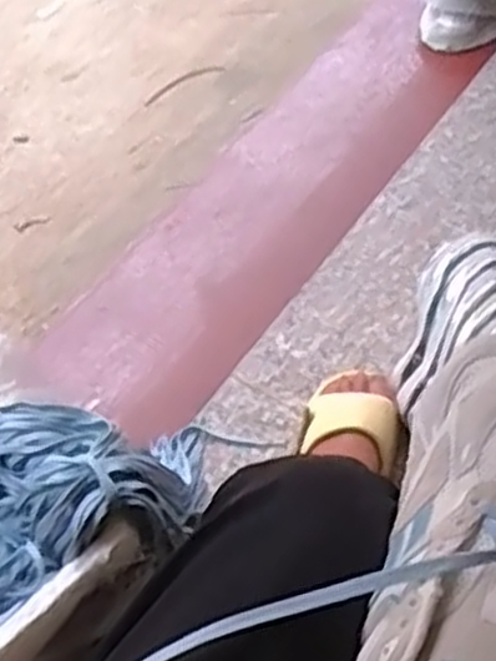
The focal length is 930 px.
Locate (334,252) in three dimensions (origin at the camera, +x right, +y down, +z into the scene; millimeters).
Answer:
(107, -94, 1145)

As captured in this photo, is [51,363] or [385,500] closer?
[385,500]

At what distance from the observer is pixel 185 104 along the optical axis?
53.14 inches

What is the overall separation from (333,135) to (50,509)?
0.68m

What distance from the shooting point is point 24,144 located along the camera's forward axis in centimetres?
137.3

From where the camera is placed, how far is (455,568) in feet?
1.43

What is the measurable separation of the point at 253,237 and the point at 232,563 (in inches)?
27.97

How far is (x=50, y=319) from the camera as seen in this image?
1.14m

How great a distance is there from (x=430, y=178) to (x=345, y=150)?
0.12 m

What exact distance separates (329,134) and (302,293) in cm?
26.3

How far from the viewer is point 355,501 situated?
19.86 inches

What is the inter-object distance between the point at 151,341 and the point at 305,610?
0.67 metres

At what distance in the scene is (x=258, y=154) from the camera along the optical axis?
48.94 inches

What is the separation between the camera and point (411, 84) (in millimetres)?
1304

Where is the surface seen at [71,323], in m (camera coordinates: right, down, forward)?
(-0.208, -0.006, 1.113)

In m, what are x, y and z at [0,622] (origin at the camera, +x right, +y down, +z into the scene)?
(-0.203, 0.241, 0.754)

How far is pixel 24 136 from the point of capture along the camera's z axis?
54.39 inches

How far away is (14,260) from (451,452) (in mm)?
847

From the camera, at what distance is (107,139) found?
1339 mm
